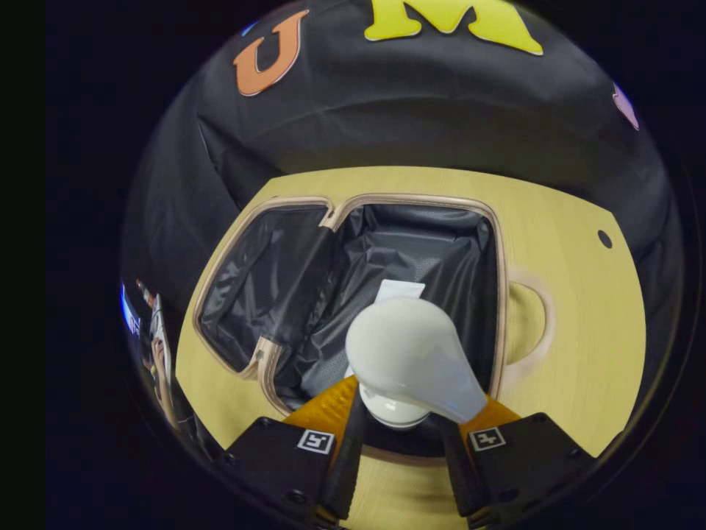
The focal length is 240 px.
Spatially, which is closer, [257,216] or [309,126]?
[257,216]

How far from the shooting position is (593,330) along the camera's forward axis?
0.611ft

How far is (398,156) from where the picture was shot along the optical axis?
0.534 meters

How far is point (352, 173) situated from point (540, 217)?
496mm

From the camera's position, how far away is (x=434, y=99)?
1.137 ft

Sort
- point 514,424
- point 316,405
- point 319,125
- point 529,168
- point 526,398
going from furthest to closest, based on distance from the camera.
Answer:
point 319,125 → point 529,168 → point 526,398 → point 316,405 → point 514,424

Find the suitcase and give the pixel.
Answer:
(266,287)

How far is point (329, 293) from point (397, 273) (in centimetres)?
11.5

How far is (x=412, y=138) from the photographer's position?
1.525ft

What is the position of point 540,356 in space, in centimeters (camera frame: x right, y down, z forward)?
(24.2, 14.2, 21.0)

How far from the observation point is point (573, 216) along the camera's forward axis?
30.5 centimetres

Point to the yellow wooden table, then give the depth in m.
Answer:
(582, 347), 0.183 m

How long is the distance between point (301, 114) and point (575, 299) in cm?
80.3

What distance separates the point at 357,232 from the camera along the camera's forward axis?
421 millimetres

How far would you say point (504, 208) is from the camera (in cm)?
37.5

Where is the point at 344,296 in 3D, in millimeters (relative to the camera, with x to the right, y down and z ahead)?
(-14, 56, 370)

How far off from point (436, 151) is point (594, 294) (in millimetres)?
485

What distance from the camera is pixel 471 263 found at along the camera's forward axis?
32.7cm

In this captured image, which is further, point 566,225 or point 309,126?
point 309,126
